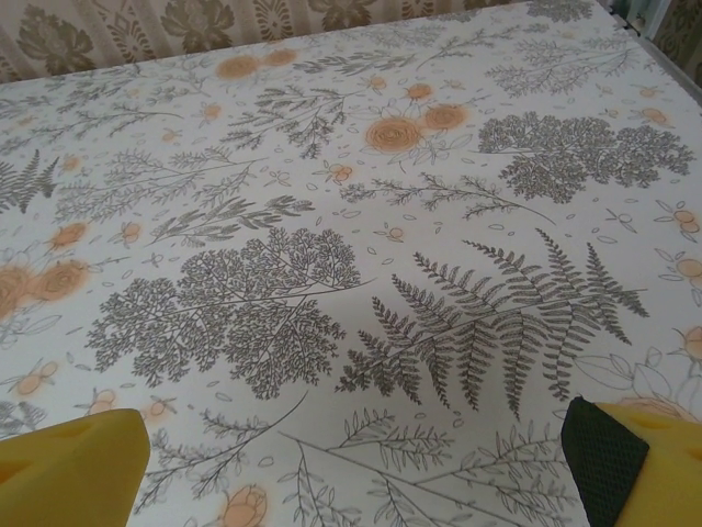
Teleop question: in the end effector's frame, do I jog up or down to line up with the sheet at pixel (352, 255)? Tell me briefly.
Move down.

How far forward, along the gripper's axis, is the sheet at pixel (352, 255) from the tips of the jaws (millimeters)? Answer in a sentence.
The along-axis distance from the fingertips to the sheet at pixel (352, 255) works out to 162 mm.

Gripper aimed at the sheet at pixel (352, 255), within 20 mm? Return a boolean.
False

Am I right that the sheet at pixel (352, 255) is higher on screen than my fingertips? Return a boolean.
True.

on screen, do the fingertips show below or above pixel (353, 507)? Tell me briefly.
In the picture, the fingertips are above pixel (353, 507).

